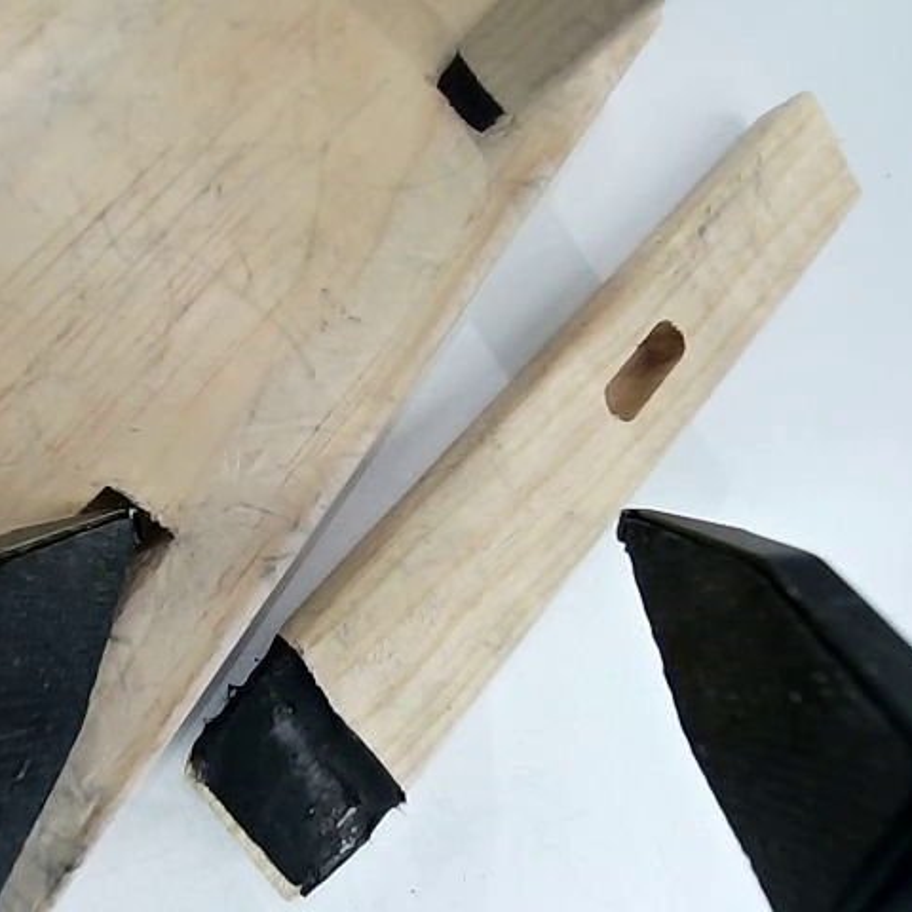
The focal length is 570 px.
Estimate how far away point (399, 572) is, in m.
0.111
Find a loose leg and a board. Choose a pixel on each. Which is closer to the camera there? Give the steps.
Loose leg: pixel (582, 458), depth: about 12.9 cm
Board: pixel (33, 228), depth: about 10.0 cm
Compare the depths: 10.0 < 12.9
Closer to the camera: board
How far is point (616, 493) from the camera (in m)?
0.132
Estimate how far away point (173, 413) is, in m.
0.104
